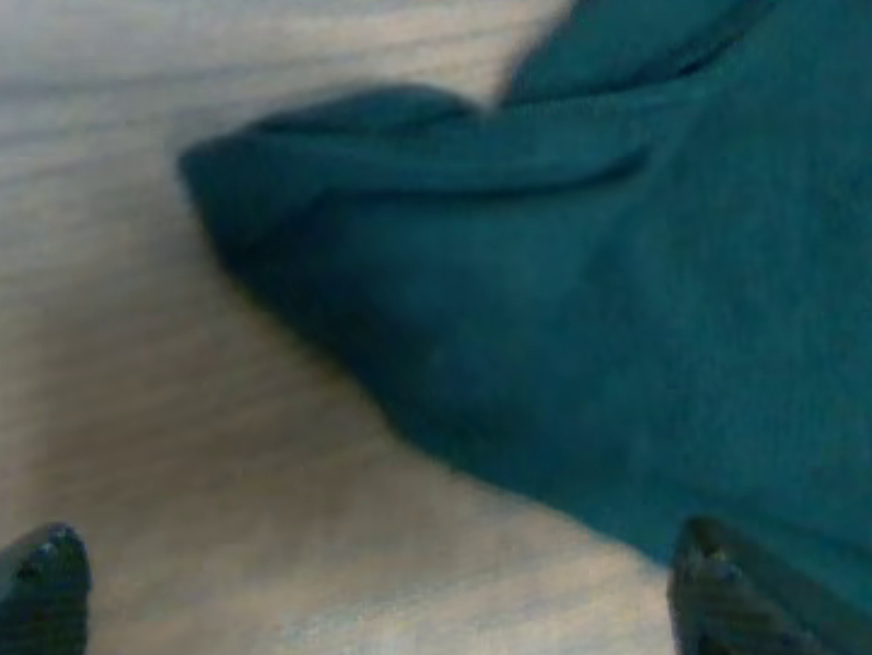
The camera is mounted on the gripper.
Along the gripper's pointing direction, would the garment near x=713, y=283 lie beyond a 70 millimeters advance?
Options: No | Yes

Yes

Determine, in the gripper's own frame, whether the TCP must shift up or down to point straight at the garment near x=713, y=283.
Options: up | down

down

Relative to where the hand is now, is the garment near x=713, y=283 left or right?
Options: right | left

right

